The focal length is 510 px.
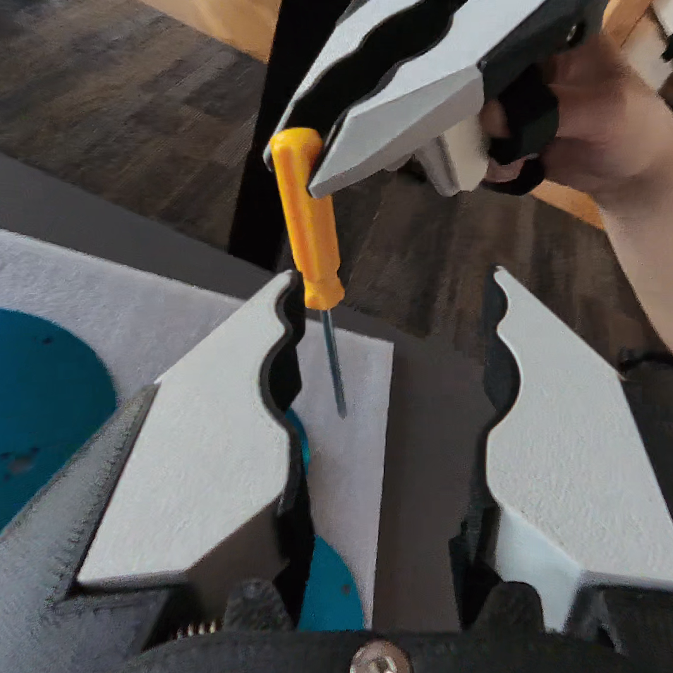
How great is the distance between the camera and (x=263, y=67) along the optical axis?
6.315 ft

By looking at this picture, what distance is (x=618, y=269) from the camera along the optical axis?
1.852 meters

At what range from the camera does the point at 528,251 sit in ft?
5.681

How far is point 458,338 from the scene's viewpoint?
1.373 meters

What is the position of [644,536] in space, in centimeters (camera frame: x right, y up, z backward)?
(4.1, -2.6, -6.3)

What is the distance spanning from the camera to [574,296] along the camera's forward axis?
1.664 m

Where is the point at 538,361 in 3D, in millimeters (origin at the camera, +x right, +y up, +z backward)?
(39, -5, -93)

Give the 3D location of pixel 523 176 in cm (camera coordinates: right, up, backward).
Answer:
(9.8, 8.2, -24.7)

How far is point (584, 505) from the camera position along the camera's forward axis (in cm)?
6.7

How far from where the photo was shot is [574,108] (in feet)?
0.652

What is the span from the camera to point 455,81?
153mm

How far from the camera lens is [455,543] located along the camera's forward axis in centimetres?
25.7
